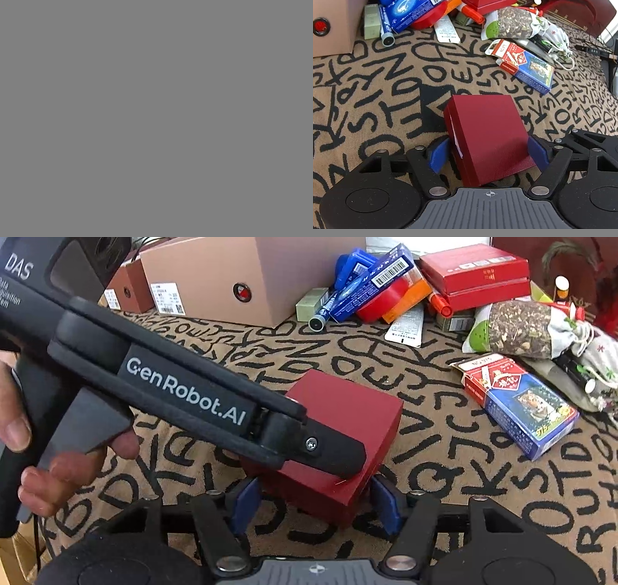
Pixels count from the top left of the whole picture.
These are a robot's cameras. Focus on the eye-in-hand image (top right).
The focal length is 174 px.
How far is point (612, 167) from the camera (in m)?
0.069
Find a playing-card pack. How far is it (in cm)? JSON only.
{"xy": [528, 68], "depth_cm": 27.0}
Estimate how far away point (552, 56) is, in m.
0.337
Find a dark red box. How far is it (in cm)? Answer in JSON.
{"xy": [489, 136], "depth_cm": 13.9}
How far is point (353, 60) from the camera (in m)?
0.156
